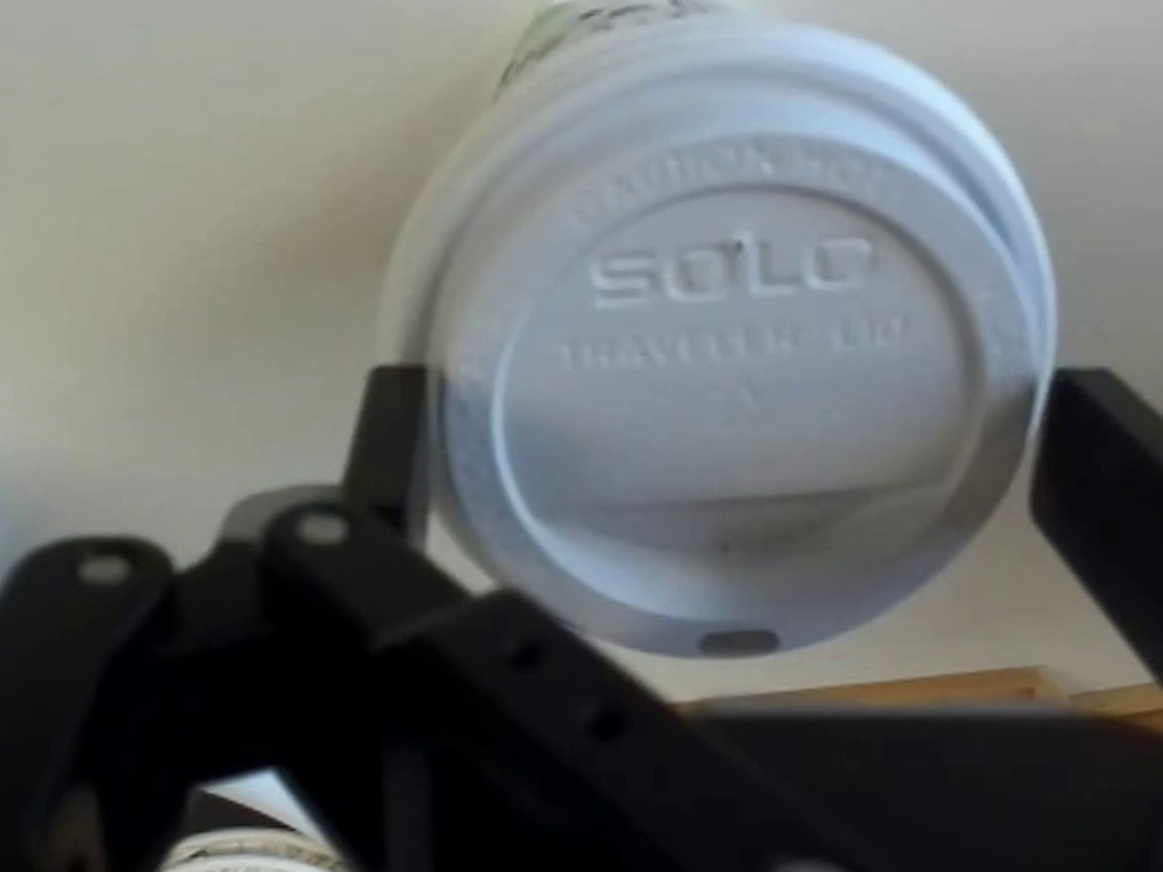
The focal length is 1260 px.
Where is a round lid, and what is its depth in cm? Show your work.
Location: (738, 353)
Opposite edges: (446, 156), (995, 510)
Apparent size = √((995 − 446)² + (510 − 156)²) = 653 px
Physical size ≈ 8.7 cm
Distance from the camera = focal length × physical size ÷ apparent size = 1260 × 8.7 ÷ 653 = 16.8 cm
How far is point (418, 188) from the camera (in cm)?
29.8
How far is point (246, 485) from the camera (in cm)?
33.5
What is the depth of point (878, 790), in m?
0.088
